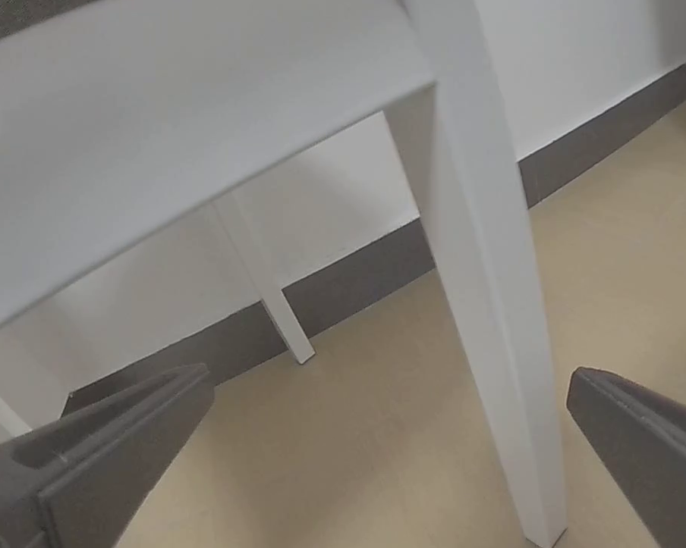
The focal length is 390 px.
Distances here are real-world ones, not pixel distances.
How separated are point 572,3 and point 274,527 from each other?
33.44 inches

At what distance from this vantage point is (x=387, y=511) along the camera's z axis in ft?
1.133

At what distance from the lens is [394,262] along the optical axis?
0.586 meters

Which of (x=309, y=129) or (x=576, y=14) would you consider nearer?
(x=309, y=129)

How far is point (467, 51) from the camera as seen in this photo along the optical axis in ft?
0.273

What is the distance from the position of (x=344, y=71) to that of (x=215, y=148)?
31mm

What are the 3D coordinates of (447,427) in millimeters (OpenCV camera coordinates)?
(103, 160, 394)

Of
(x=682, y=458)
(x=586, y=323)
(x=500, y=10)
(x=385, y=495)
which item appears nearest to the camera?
(x=682, y=458)

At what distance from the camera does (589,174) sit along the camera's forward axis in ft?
2.064

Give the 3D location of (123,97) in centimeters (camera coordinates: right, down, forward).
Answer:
(-3.5, -2.6, 5.3)

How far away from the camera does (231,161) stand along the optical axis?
0.219 feet

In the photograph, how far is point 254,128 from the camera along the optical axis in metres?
0.067

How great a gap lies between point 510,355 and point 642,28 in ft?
2.819

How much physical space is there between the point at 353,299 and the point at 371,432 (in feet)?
0.695

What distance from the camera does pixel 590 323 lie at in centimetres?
40.7

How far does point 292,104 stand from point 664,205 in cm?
64.8

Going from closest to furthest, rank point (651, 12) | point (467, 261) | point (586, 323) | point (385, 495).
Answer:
point (467, 261), point (385, 495), point (586, 323), point (651, 12)

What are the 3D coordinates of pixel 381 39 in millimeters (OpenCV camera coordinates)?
(8, -50, 74)

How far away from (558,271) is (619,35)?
50.8cm

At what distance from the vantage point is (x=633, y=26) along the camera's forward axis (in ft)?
1.794

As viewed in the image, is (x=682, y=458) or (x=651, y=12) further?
(x=651, y=12)

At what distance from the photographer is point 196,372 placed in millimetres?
102
